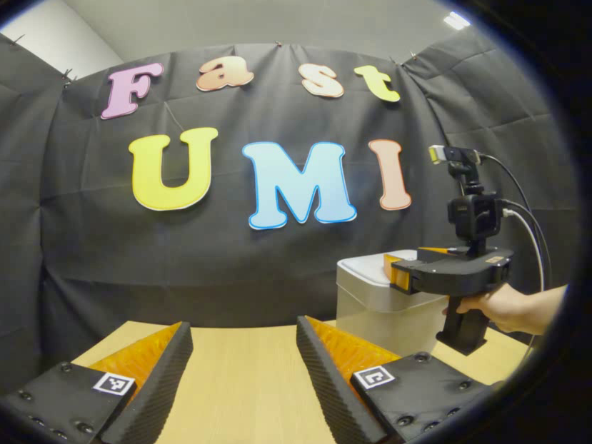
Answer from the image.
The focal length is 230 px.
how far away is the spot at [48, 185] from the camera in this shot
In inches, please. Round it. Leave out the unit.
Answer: 21
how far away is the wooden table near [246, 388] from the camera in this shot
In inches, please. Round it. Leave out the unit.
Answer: 15
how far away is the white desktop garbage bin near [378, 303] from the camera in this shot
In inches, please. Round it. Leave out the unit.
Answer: 13
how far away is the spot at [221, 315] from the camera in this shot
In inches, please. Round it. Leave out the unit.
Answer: 28
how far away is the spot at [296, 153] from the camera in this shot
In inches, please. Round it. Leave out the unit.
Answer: 31
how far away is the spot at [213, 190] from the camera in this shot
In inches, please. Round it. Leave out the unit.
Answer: 28
